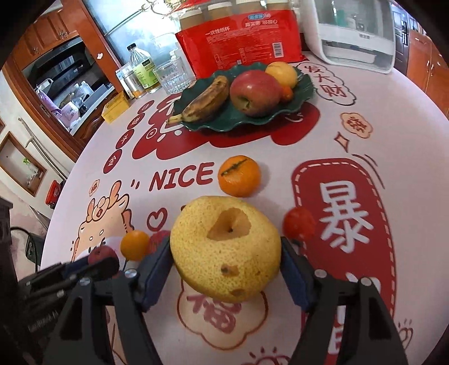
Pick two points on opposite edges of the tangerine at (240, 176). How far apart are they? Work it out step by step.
Physical size ~ 3.8 cm
Edge pixels: (217, 175), (261, 177)
Apparent size = sqrt((261 - 217)**2 + (177 - 175)**2) = 44 px
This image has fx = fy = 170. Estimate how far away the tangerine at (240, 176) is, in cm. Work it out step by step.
Depth = focal length * physical size / apparent size = 170 * 3.8 / 44 = 14.7 cm
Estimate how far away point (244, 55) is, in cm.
30.1
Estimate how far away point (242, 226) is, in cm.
9.8
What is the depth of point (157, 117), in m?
0.328
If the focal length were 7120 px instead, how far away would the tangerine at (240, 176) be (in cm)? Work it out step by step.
Depth = focal length * physical size / apparent size = 7120 * 3.8 / 44 = 614.9 cm
